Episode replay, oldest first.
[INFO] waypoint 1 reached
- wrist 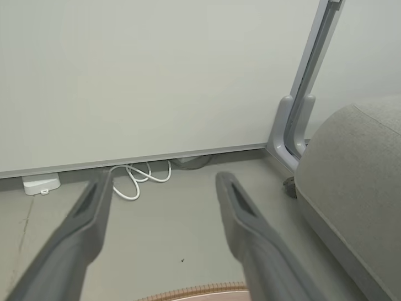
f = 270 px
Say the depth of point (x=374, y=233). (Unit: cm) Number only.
47.3

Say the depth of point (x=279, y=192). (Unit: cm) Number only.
82.7

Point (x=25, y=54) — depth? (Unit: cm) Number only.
51.8

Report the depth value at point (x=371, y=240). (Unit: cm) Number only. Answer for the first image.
47.9

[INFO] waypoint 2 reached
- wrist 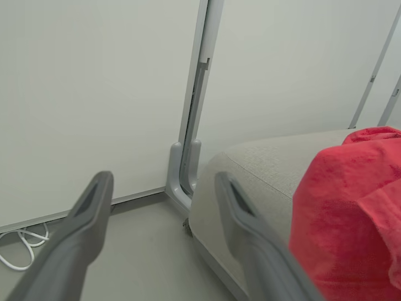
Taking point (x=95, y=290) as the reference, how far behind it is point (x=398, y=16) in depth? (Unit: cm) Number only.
70.5

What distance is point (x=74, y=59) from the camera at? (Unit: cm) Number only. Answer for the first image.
55.8

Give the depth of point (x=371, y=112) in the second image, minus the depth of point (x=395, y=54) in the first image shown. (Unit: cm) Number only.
60.1

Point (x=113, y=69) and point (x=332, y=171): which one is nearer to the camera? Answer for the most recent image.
point (x=332, y=171)

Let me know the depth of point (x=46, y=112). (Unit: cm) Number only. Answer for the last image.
57.7

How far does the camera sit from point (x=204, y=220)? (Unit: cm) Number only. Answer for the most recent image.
62.7

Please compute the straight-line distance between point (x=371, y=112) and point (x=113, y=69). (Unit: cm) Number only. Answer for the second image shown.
136.2

